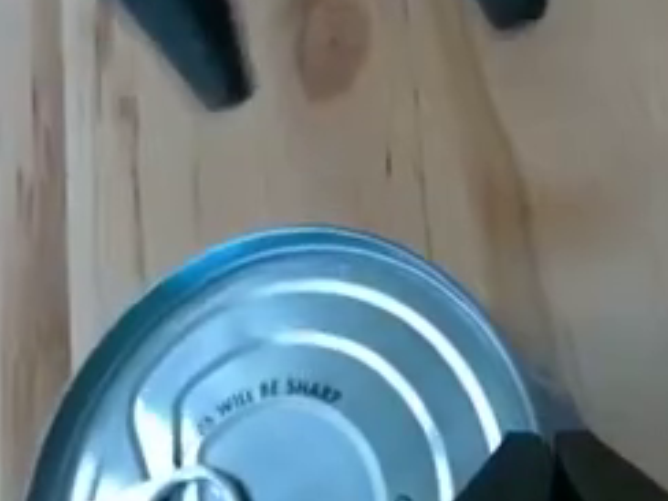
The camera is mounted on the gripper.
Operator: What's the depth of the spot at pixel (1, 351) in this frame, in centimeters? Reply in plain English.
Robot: The spot at pixel (1, 351) has a depth from the camera of 19.9 cm.
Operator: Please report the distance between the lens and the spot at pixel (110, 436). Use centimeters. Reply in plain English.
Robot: The camera is separated from the spot at pixel (110, 436) by 13.8 cm.
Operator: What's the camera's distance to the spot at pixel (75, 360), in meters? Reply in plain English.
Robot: The range from the camera to the spot at pixel (75, 360) is 0.191 m.
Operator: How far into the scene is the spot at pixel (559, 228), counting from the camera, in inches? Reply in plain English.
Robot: From the lens, the spot at pixel (559, 228) is about 6.4 in away.
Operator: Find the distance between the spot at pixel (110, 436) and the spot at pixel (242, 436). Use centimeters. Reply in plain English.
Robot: Taking depth into account, the spot at pixel (110, 436) and the spot at pixel (242, 436) are 2.3 cm apart.
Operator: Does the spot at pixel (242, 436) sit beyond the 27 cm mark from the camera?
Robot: no
